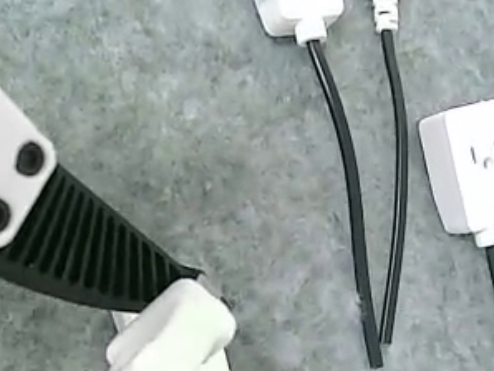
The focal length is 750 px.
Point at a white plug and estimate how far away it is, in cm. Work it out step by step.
Location: (464, 141)
Edge pixels: (459, 108), (490, 244)
Apparent span = √((490 - 459)² + (244 - 108)²) = 139 px
Actual span ≈ 5.4 cm
Distance = focal length · actual span / apparent span = 750 · 5.4 / 139 = 29.1 cm
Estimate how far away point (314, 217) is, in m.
0.288
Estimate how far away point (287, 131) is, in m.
0.289
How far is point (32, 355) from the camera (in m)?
0.253
